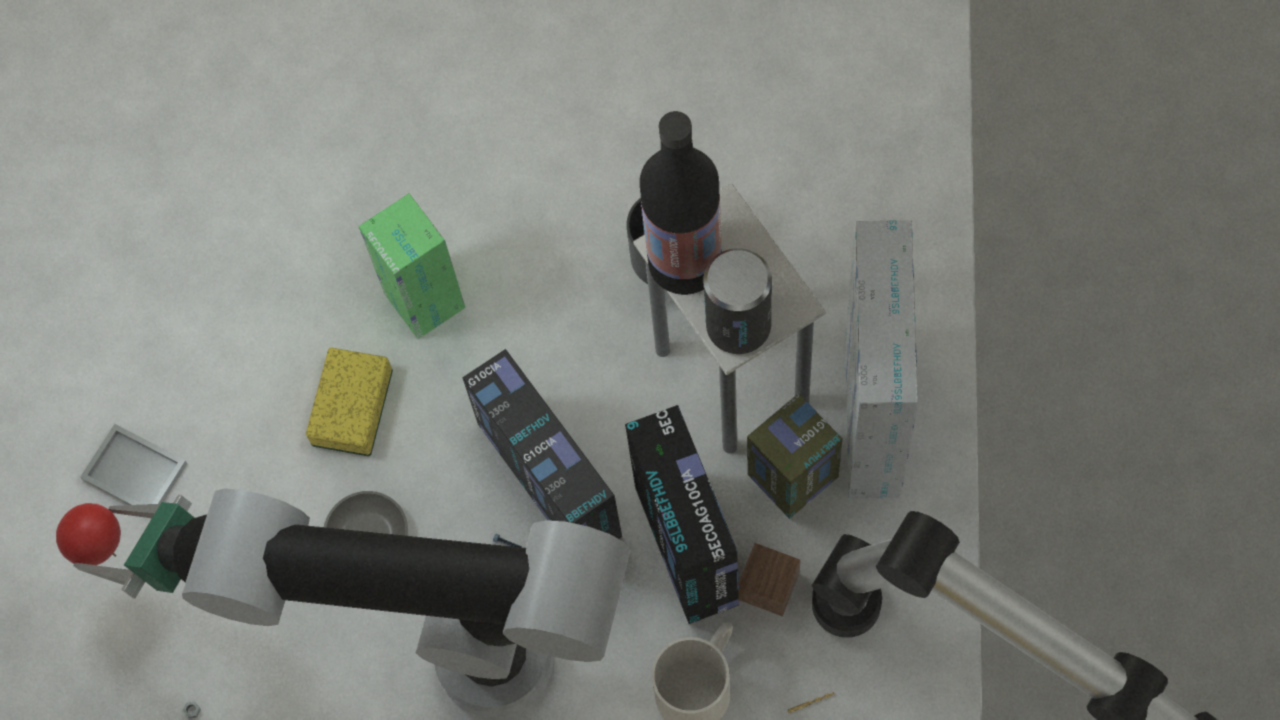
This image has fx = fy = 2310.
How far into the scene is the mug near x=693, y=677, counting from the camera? Approx. 2.49 meters
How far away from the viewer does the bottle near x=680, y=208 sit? Approx. 2.17 meters
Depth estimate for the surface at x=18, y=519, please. Approx. 2.60 meters
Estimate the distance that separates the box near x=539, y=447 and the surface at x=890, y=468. Approx. 0.38 meters
